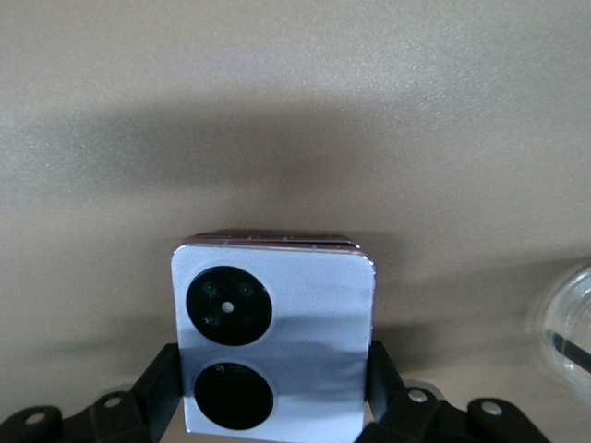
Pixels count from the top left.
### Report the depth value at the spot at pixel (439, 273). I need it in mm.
Approx. 142 millimetres

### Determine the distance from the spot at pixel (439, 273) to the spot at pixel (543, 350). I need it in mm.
Approx. 60 millimetres

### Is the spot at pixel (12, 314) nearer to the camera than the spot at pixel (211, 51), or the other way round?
The spot at pixel (211, 51)

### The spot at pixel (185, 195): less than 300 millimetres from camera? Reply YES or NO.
YES

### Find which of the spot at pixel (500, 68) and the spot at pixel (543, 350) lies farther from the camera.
The spot at pixel (543, 350)

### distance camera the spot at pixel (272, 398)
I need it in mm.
Approx. 139 millimetres

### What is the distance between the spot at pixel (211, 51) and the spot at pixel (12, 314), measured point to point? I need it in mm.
Approx. 143 millimetres

